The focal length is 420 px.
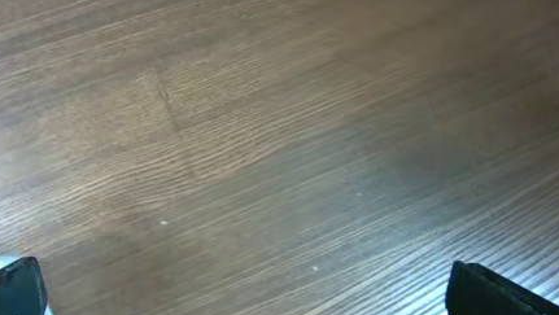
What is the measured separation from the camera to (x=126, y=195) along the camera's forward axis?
309mm

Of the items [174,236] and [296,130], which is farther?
[296,130]

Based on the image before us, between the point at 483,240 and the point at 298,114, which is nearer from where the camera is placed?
the point at 298,114

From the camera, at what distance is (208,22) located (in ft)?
1.107

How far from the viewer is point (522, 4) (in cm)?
40.6

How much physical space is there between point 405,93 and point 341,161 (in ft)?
0.278

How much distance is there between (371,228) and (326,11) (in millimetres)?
188

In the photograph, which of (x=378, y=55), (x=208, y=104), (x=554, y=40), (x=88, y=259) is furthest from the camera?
(x=554, y=40)

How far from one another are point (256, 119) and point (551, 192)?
10.70 inches

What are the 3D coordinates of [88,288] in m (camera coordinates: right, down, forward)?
(-0.135, 0.093, 0.297)

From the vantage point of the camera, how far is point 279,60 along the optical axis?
1.138 ft

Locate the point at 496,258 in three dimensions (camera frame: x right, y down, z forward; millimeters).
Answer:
(181, 84, 368)

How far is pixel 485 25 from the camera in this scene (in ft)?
1.295

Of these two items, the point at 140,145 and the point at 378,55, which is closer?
the point at 140,145

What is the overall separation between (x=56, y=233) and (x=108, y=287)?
5.3 centimetres

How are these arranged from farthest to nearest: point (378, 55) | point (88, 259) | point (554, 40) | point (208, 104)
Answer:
point (554, 40), point (378, 55), point (208, 104), point (88, 259)

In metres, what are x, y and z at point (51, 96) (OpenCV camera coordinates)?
(-0.172, -0.046, 0.305)

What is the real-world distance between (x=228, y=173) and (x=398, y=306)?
0.170m

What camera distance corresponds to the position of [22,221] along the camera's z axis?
292 millimetres

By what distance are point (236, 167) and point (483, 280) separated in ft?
0.831

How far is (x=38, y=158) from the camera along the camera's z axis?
29.9 centimetres

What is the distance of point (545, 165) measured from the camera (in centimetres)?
38.9

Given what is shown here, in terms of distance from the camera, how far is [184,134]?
1.060 feet
